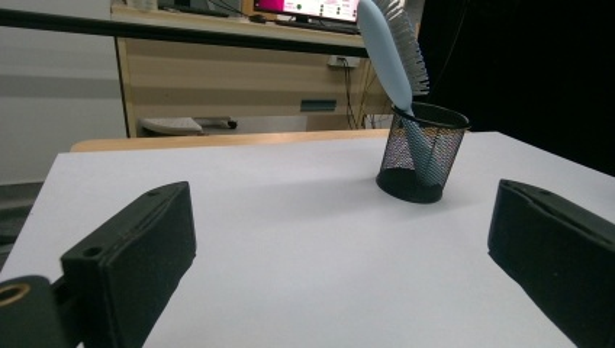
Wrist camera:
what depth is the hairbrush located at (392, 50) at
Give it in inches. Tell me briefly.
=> Around 11.6 inches.
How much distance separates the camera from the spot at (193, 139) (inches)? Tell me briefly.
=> Looks like 19.6 inches.
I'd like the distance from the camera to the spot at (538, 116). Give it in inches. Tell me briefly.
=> I'd say 51.9 inches.
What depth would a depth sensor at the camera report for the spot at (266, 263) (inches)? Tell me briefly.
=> Close to 9.7 inches.
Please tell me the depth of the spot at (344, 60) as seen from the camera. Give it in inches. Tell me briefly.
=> That's 62.9 inches.
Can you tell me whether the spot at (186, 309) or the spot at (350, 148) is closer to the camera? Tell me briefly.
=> The spot at (186, 309) is nearer the lens.
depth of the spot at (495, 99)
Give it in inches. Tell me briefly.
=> The spot at (495, 99) sits about 59.0 inches away.
